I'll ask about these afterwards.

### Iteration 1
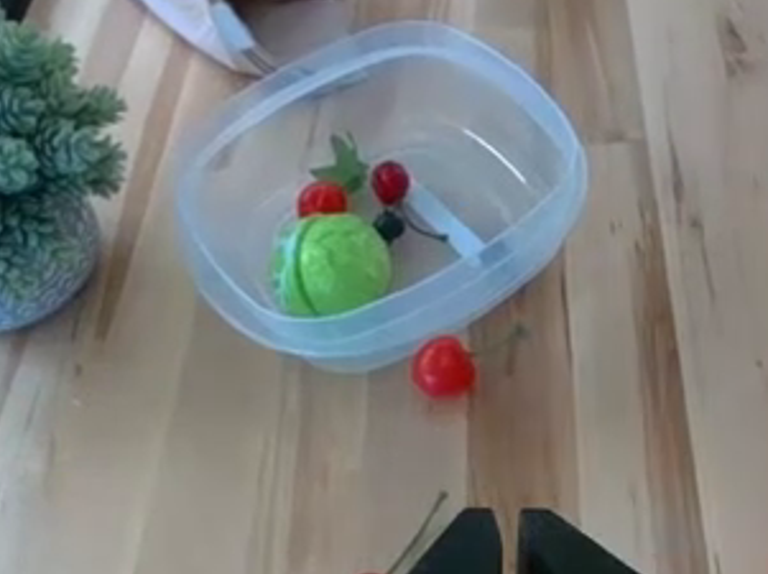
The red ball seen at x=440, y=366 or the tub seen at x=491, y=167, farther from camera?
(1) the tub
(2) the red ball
1
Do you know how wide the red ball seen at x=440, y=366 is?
0.027 m.

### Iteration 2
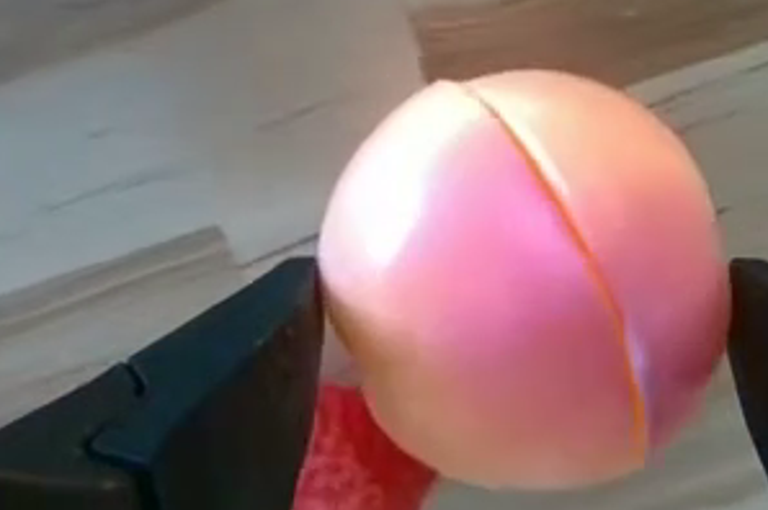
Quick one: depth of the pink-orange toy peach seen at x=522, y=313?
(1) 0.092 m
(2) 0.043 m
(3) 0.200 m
1

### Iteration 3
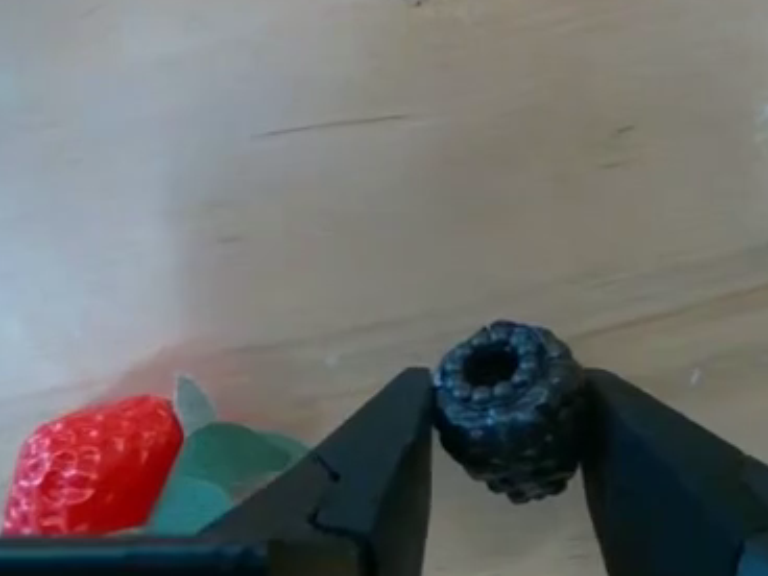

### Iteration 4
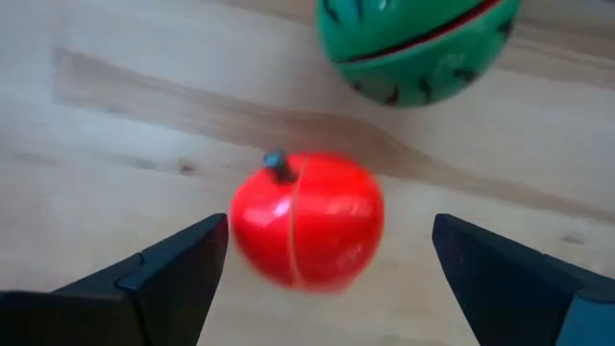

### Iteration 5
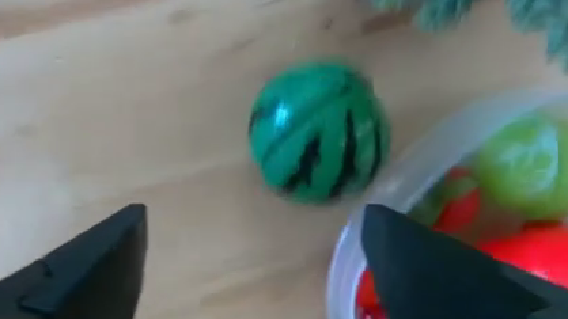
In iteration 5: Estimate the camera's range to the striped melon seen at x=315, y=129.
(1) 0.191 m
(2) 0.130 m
1
